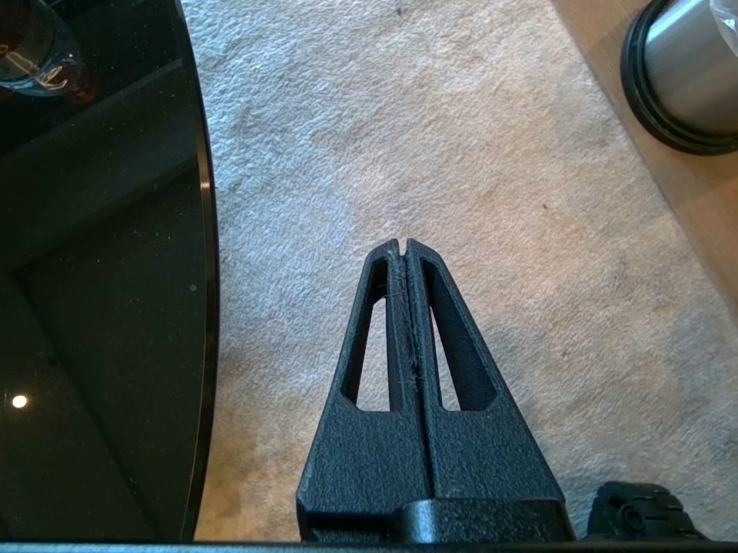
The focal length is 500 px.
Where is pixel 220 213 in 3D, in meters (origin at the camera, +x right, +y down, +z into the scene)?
(-0.189, -0.080, 0.634)

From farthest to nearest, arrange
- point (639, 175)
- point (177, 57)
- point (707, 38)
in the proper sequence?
point (639, 175)
point (707, 38)
point (177, 57)

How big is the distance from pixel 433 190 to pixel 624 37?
1.078ft

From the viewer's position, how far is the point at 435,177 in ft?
2.13

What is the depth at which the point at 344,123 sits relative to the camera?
648mm

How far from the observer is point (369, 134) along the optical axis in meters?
0.65

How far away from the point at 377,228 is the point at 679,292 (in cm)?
40.0

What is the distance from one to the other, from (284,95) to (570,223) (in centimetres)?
40.4

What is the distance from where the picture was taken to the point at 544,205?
65.1 cm

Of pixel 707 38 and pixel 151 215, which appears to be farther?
pixel 707 38

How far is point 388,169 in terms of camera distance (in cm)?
64.7

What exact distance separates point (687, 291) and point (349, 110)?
496 mm

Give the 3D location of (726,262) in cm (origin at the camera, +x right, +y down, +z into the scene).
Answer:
(46.6, -1.8, 65.8)

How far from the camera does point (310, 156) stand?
64.4 centimetres

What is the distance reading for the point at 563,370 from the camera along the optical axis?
0.64 metres

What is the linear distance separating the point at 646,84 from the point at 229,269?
581 millimetres

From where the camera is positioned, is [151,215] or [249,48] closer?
[151,215]

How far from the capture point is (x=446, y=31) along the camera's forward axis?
2.153ft

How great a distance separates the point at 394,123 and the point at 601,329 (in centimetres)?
37.5

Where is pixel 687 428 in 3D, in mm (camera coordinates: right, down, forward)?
(409, 195, 643)

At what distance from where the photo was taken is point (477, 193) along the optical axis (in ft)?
2.13

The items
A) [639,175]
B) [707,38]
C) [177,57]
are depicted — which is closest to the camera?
[177,57]

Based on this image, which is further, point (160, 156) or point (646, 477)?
point (646, 477)
